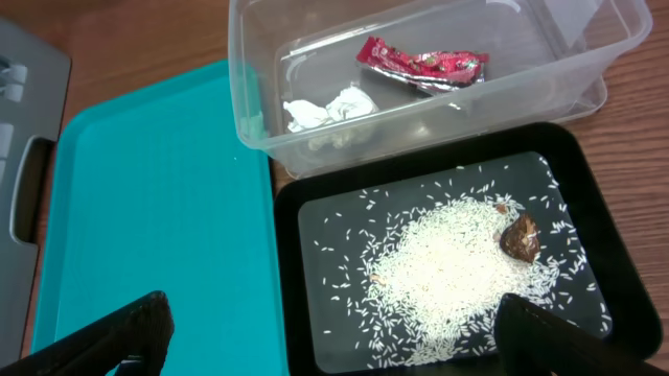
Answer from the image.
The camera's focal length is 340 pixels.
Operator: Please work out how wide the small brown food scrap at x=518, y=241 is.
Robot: 2.9 centimeters
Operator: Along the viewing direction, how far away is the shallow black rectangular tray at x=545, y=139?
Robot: 29.9 centimeters
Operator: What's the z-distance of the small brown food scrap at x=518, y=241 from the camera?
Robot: 26.9 centimeters
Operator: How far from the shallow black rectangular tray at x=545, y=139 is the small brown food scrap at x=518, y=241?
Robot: 9.9 centimeters
